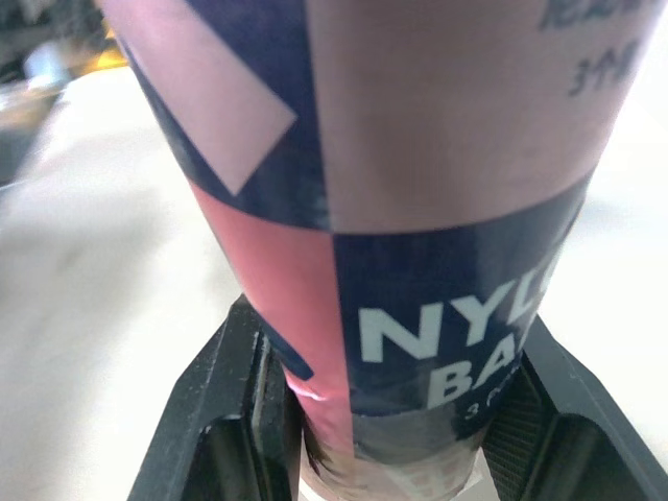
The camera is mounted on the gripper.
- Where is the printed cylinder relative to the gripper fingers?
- The printed cylinder is between the two black gripper fingers.
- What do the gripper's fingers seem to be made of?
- Black plastic or rubber
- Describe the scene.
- A cylindrical container with pink, navy and greyish printed sections is seen close up between two black gripper fingers. Partial white lettering is visible on its navy section. Behind it is a bright, pale surface, with blurry darker shapes and a bit of yellow at the upper left.
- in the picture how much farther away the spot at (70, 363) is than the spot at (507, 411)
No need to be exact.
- Just about 12 cm.
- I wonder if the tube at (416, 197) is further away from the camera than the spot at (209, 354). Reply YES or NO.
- NO
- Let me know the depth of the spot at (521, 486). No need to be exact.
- Roughly 6 cm from the viewpoint.
